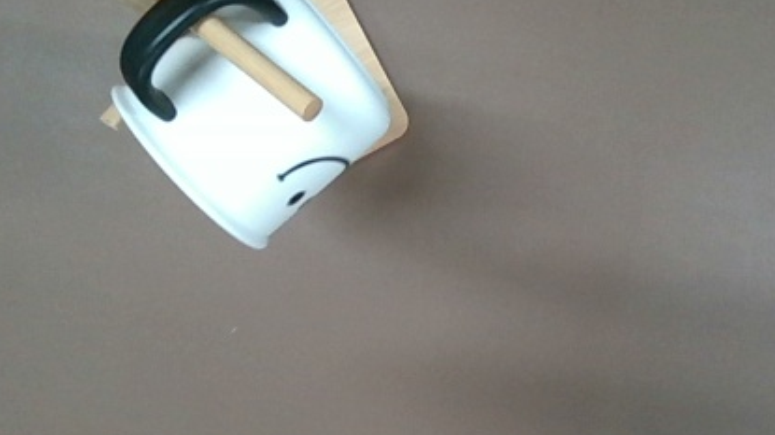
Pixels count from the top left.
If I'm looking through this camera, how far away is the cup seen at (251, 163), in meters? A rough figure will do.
0.29 meters.
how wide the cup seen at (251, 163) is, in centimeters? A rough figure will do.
10 centimeters.
